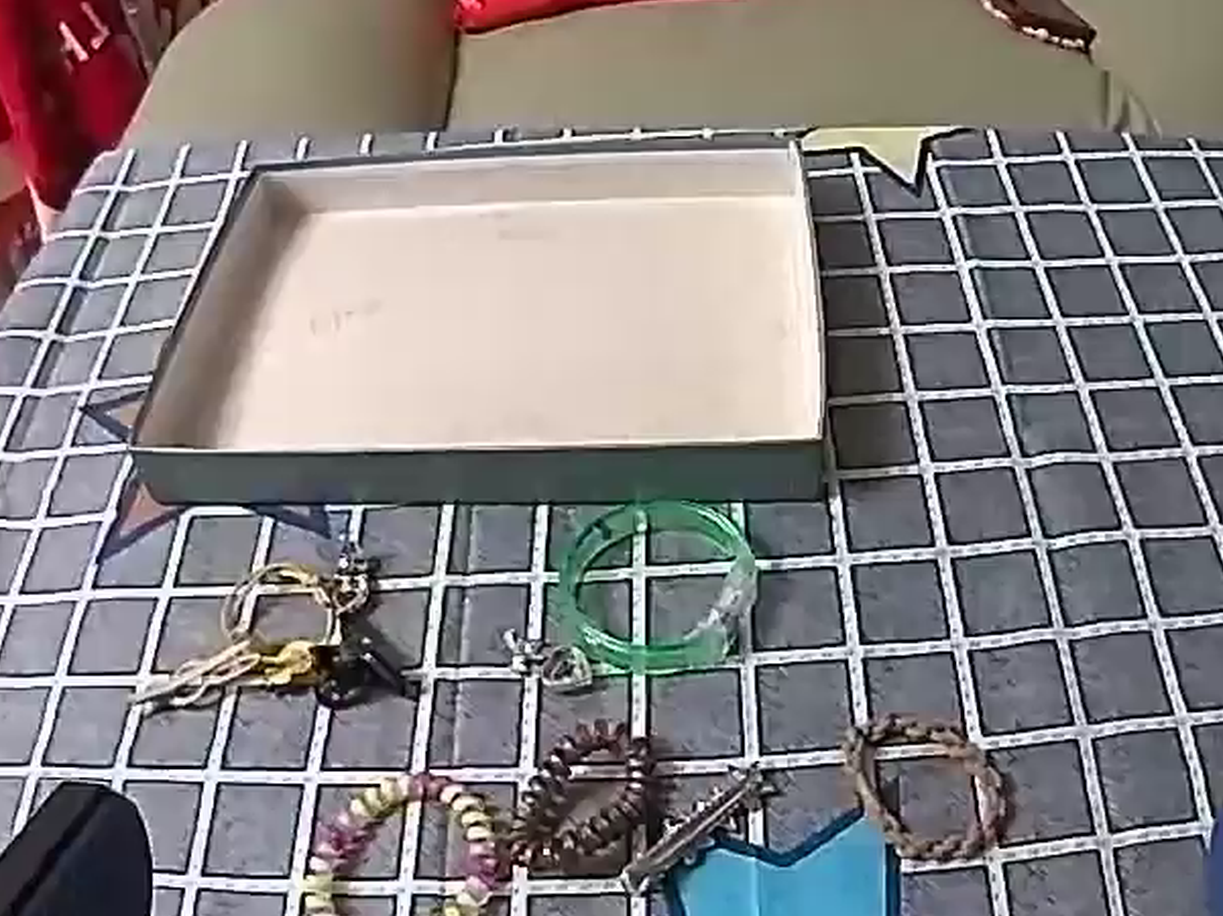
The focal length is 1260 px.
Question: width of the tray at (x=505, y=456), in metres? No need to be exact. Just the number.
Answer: 0.30

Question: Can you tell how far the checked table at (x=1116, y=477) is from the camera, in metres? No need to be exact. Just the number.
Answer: 0.50

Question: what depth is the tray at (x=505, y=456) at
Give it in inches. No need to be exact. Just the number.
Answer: 19

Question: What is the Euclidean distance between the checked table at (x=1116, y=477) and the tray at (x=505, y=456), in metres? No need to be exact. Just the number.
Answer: 0.25

